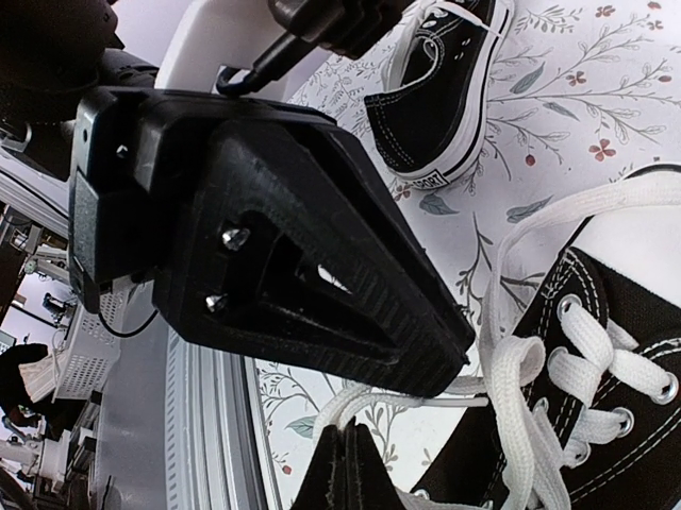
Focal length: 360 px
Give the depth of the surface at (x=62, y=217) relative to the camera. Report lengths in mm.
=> About 585 mm
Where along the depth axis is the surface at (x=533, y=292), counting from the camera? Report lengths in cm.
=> About 15 cm
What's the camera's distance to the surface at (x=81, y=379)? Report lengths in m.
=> About 0.58 m
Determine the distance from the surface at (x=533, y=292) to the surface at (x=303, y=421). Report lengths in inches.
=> About 6 in
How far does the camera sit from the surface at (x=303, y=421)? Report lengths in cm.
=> About 21 cm
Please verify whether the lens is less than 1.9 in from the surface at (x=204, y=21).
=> No
